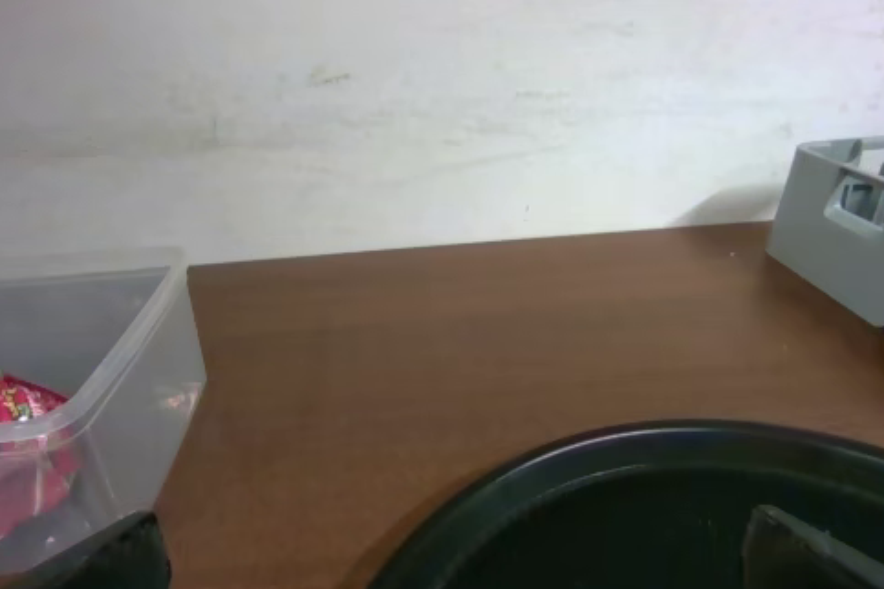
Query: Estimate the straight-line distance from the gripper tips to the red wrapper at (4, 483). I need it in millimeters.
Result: 245
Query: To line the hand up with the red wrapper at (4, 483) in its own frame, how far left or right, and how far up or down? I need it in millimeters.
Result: left by 191, down by 94
